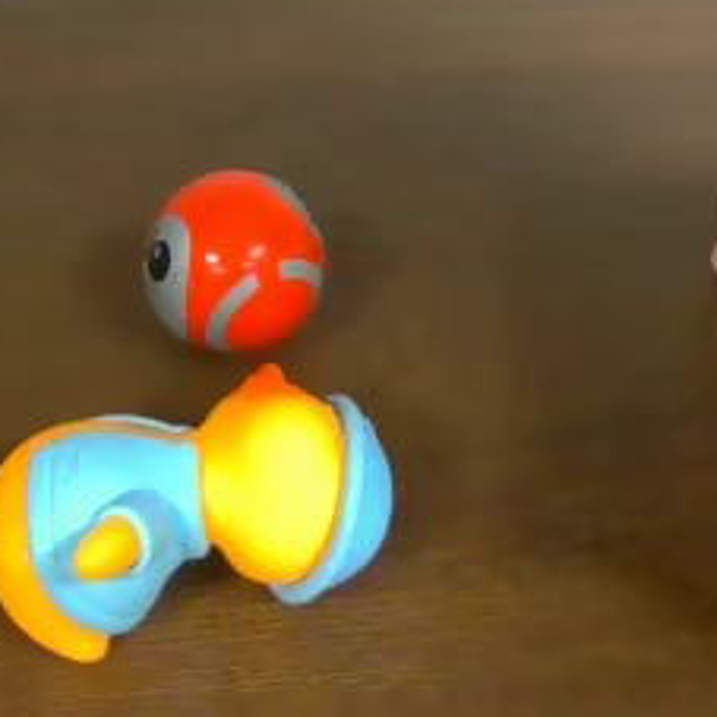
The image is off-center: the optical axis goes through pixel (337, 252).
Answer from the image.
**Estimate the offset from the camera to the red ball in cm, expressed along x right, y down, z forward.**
(-2.9, -0.2, 31.1)

